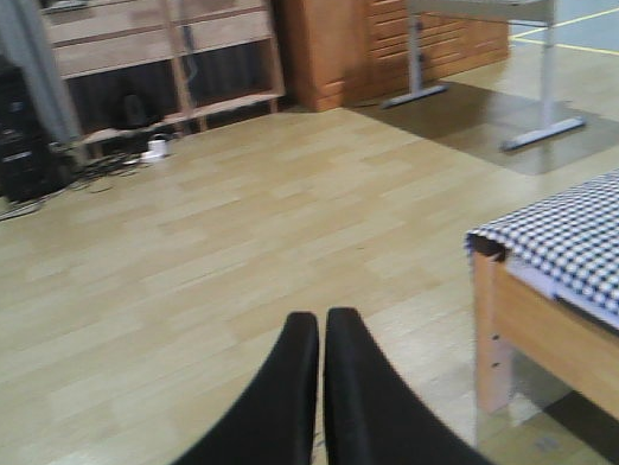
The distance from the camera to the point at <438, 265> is 1870 mm.
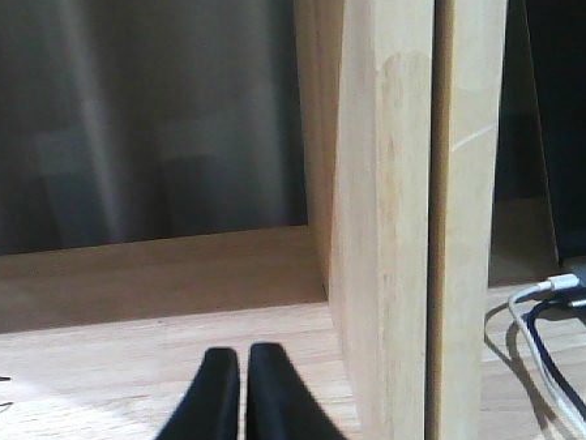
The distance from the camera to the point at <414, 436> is 273 mm.
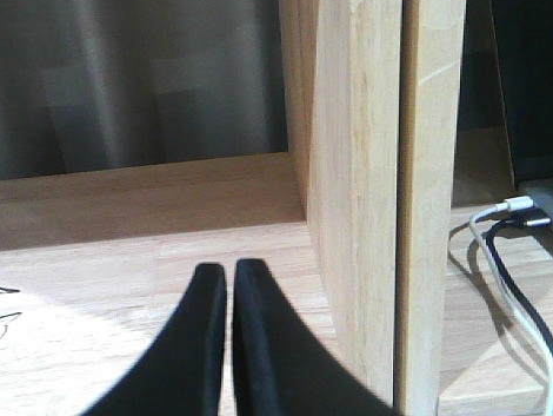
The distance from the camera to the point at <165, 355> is 83 mm.
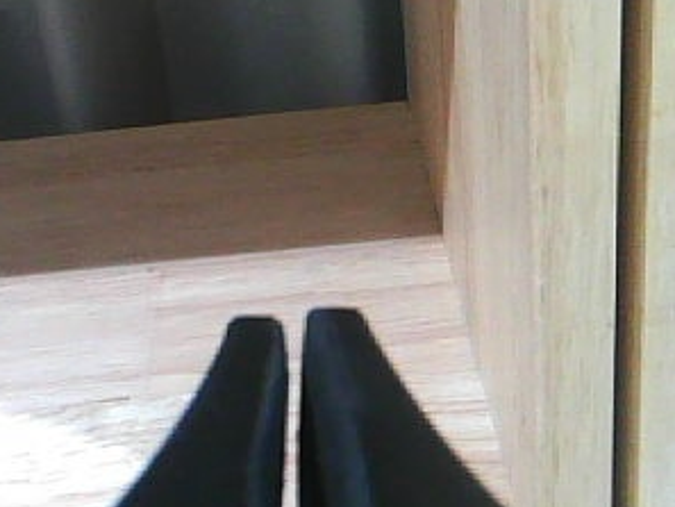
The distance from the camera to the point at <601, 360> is 262 mm.
